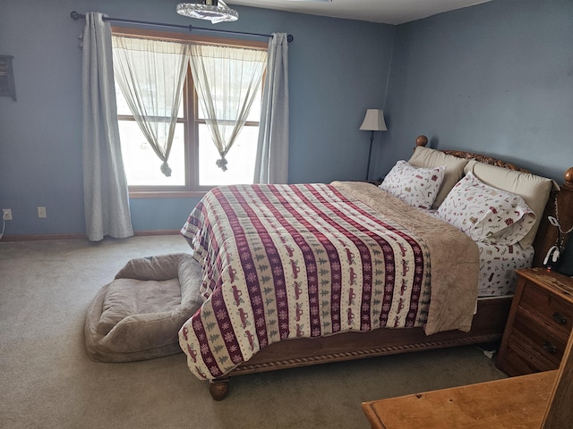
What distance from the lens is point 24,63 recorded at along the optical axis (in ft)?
11.5

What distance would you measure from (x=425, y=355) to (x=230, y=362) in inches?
51.7

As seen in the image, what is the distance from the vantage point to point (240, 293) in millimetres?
1946

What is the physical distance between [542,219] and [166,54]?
3.41m

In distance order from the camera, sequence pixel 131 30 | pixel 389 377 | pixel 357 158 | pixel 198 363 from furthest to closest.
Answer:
pixel 357 158, pixel 131 30, pixel 389 377, pixel 198 363

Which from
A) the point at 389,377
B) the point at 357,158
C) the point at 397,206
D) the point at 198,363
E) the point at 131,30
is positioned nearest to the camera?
the point at 198,363

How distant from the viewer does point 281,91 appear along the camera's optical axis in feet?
13.5

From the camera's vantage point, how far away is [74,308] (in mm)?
2781

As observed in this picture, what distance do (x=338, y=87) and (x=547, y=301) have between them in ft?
10.0

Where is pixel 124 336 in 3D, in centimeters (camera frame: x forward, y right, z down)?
(223, -91, 69)

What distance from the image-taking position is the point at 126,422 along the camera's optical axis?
1.88 m

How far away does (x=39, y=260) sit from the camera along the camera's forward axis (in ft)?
11.4

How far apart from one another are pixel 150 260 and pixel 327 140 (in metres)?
2.44

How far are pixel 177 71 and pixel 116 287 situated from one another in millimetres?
2178

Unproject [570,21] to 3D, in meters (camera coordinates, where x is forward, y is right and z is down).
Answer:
(2.51, 1.79, -1.22)

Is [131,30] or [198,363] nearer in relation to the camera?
[198,363]

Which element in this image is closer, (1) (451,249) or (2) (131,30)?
(1) (451,249)

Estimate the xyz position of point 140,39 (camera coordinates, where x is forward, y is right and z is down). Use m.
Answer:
(3.70, -1.36, -1.62)

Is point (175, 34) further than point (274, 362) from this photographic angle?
Yes

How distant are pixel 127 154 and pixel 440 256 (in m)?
3.20

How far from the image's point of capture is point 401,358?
249cm

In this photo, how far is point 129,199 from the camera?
4055 millimetres

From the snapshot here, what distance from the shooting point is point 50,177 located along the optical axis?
3.79m
